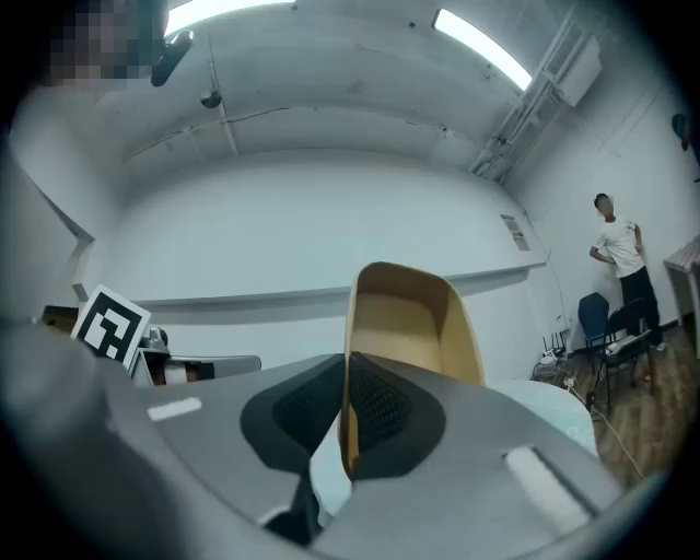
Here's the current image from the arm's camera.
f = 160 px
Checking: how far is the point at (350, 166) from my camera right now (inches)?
59.2 inches.
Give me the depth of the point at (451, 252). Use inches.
50.3 inches.
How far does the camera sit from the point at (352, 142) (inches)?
61.9 inches.
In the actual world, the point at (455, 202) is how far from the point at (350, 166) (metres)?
1.207 metres.
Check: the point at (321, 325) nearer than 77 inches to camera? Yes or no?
Yes.
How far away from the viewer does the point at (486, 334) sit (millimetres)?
1213 millimetres.
